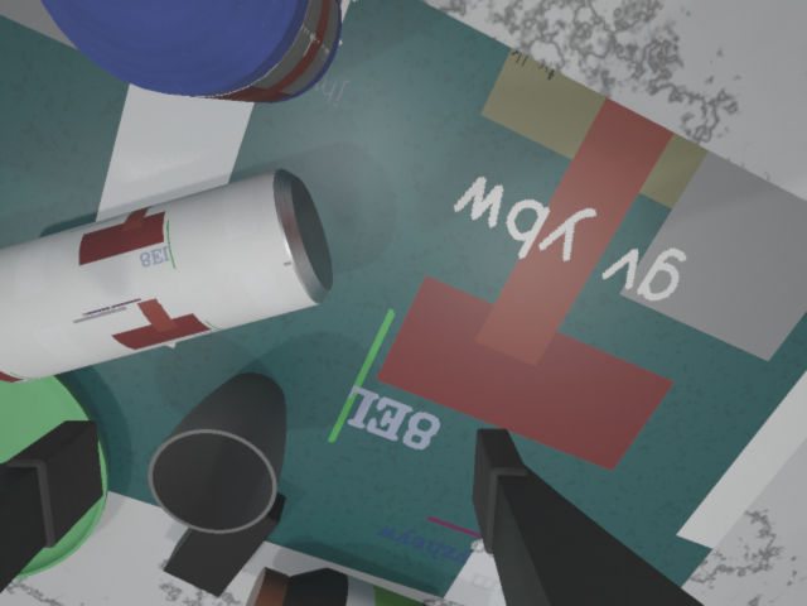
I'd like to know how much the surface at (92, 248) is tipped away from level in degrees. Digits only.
46
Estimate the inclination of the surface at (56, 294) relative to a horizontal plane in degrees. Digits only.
18
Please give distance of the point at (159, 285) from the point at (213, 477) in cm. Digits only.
9.7
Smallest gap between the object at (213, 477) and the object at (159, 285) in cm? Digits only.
2.7
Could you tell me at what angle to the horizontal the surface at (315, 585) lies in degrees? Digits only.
87
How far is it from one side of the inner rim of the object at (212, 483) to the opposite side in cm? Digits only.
4.5
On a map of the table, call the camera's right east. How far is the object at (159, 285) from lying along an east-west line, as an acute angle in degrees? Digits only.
15
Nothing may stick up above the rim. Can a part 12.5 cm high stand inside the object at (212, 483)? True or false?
False
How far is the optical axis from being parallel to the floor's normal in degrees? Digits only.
20
